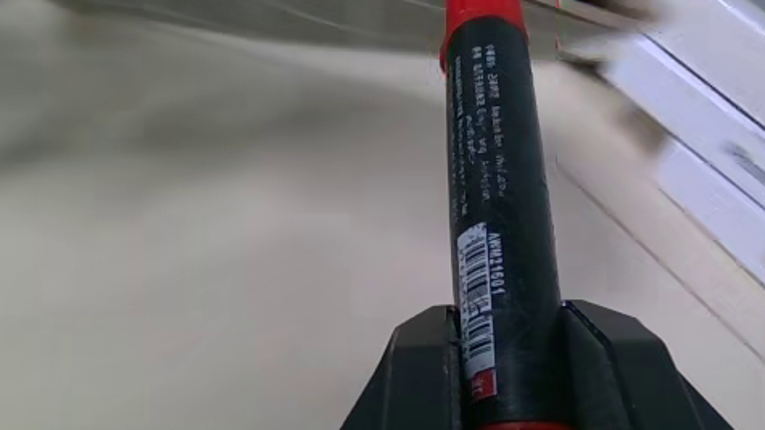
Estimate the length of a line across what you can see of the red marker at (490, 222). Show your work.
Real span ≈ 1.6 cm
Edge pixels: (452, 225), (550, 219)
Span in the image = √((550 − 452)² + (225 − 219)²) = 98 px
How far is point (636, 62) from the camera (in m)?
0.32
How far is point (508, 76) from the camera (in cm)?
11.5
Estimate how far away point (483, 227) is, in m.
0.10
